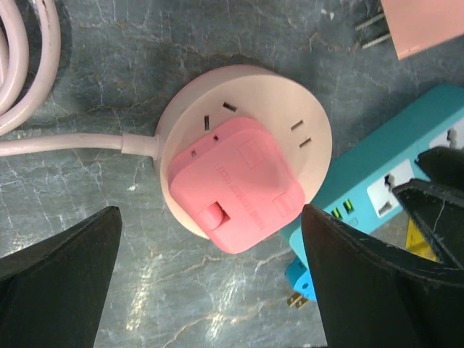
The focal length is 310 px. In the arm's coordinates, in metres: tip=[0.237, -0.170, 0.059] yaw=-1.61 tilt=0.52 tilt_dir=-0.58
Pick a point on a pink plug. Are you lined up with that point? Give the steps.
Pink plug: pixel (235, 188)
Going straight down, the gripper lands at: (206, 208)
Gap right in the image ≈ 0.014 m
Gap up in the image ≈ 0.010 m
Image right, in the arm's axes = (cos(yaw), sin(yaw)) = (cos(-1.61), sin(-1.61)) = (-0.039, -0.999)
Image up, in the arm's axes = (-sin(yaw), cos(yaw)) = (0.999, -0.039)
Move = gap right * image right + gap up * image up = 0.014 * (-0.039, -0.999) + 0.010 * (0.999, -0.039) = (0.009, -0.014) m
Target = tip + move = (0.237, -0.170) + (0.009, -0.014) = (0.246, -0.184) m
Length of the move = sqrt(0.009^2 + (-0.014)^2) = 0.017 m
Lined up (within 0.02 m)? 0.017 < 0.02, so yes
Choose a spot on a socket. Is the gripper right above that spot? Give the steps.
Socket: pixel (239, 90)
Going straight down, the gripper lands at: (206, 208)
Gap right in the image ≈ 0.021 m
Gap up in the image ≈ 0.053 m
Image right, in the arm's axes = (cos(yaw), sin(yaw)) = (cos(-1.61), sin(-1.61)) = (-0.039, -0.999)
Image up, in the arm's axes = (-sin(yaw), cos(yaw)) = (0.999, -0.039)
Move = gap right * image right + gap up * image up = 0.021 * (-0.039, -0.999) + 0.053 * (0.999, -0.039) = (0.052, -0.023) m
Target = tip + move = (0.237, -0.170) + (0.052, -0.023) = (0.289, -0.193) m
Length of the move = sqrt(0.052^2 + (-0.023)^2) = 0.057 m
Lined up (within 0.02 m)? 0.057 >= 0.02, so no
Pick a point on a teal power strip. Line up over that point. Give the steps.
Teal power strip: pixel (446, 119)
Going straight down, the gripper lands at: (206, 208)
Gap right in the image ≈ 0.161 m
Gap up in the image ≈ 0.027 m
Image right, in the arm's axes = (cos(yaw), sin(yaw)) = (cos(-1.61), sin(-1.61)) = (-0.039, -0.999)
Image up, in the arm's axes = (-sin(yaw), cos(yaw)) = (0.999, -0.039)
Move = gap right * image right + gap up * image up = 0.161 * (-0.039, -0.999) + 0.027 * (0.999, -0.039) = (0.021, -0.162) m
Target = tip + move = (0.237, -0.170) + (0.021, -0.162) = (0.258, -0.332) m
Length of the move = sqrt(0.021^2 + (-0.162)^2) = 0.163 m
Lined up before moving (within 0.02 m)? 0.163 >= 0.02, so no
